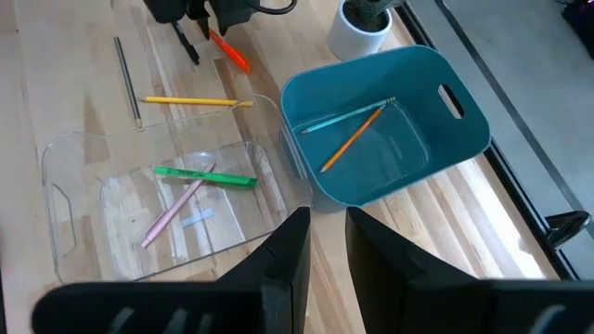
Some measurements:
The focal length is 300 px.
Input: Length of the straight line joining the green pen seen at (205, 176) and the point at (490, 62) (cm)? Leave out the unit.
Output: 218.9
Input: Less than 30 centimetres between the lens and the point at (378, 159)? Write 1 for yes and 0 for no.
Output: 0
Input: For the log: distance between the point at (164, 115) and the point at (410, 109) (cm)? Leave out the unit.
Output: 40.9
